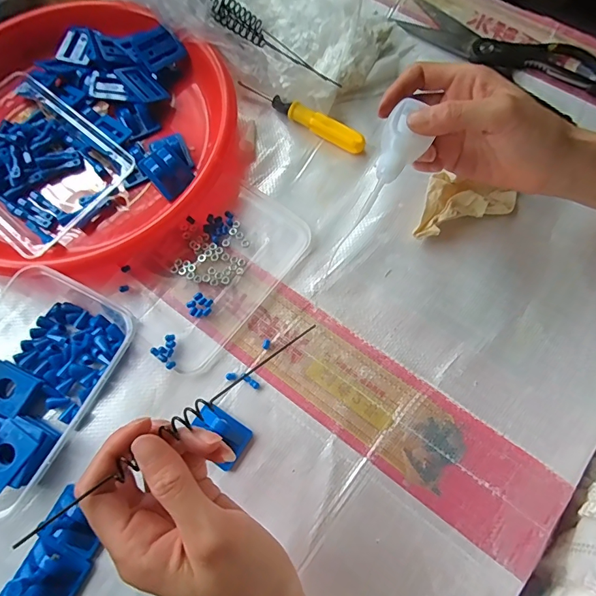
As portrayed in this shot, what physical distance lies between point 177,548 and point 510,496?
0.23 metres

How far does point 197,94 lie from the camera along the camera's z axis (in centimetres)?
42.6

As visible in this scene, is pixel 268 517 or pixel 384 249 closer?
pixel 268 517

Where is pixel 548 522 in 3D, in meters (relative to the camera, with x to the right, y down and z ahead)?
(0.175, 0.157, 0.290)

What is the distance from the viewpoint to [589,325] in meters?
0.34

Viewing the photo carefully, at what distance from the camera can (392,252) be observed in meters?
0.37

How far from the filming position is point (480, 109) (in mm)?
277

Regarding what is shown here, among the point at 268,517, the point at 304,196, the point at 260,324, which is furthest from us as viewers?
the point at 304,196

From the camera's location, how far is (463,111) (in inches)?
10.95

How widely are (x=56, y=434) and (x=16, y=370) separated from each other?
62mm

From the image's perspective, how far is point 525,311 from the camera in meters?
0.34

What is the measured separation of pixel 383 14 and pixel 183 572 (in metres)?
0.53

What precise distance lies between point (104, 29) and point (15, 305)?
0.31 metres

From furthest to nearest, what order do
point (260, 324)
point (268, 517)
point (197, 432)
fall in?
point (260, 324) > point (268, 517) > point (197, 432)

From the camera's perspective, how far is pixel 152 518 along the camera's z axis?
0.699ft

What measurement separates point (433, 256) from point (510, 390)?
0.412ft

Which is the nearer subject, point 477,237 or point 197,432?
point 197,432

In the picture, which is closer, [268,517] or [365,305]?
[268,517]

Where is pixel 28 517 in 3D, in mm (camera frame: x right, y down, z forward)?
(-202, 165, 316)

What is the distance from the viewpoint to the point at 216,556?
0.639ft

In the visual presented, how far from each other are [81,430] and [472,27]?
550mm

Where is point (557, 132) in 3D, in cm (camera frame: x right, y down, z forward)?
(17.5, -11.1, 28.2)

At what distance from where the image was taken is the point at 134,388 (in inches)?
13.46
